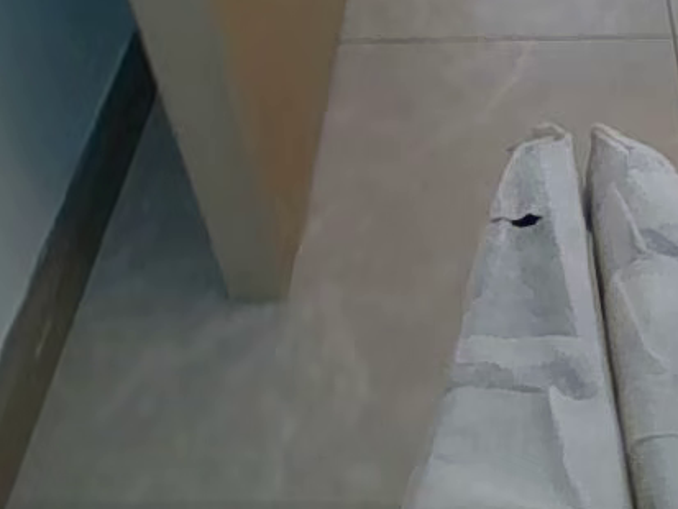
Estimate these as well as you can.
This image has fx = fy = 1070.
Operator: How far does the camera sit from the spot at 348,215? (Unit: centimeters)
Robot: 105.5 centimeters
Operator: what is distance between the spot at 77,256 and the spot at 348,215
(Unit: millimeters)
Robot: 251 millimeters
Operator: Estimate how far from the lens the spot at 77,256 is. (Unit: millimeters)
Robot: 1019 millimeters
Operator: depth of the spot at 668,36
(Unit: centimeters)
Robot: 118.8 centimeters
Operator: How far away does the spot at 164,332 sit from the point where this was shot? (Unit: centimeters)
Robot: 98.3 centimeters
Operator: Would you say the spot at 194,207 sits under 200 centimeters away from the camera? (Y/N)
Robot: Y
